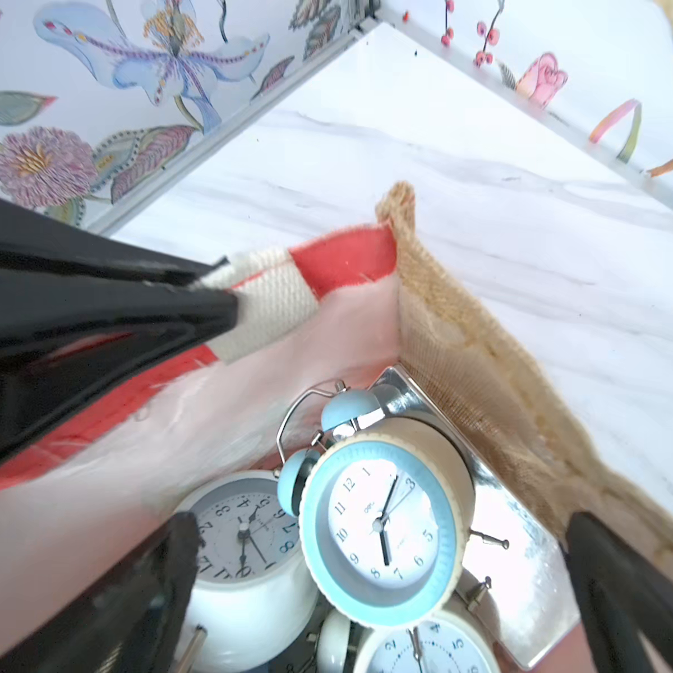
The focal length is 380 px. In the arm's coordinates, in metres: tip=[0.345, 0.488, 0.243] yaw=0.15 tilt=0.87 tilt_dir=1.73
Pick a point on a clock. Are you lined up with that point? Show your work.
Clock: pixel (382, 531)
Spot straight below the gripper: (384, 518)
Offset right in the picture ≈ -0.002 m
Offset up in the picture ≈ -0.005 m
Picture right, in the arm's axes = (cos(yaw), sin(yaw)) = (cos(0.15), sin(0.15)) = (0.989, 0.149)
Picture up, in the arm's axes = (-sin(yaw), cos(yaw)) = (-0.149, 0.989)
Move = offset right × picture right + offset up × picture up = -0.002 × (0.989, 0.149) + (-0.005) × (-0.149, 0.989) = (-0.001, -0.005) m
Target = tip + move = (0.345, 0.488) + (-0.001, -0.005) = (0.344, 0.483) m
Length of the move = √((-0.001)² + (-0.005)²) = 0.005 m
Lined up (within 0.02 m)? 0.005 < 0.02, so yes
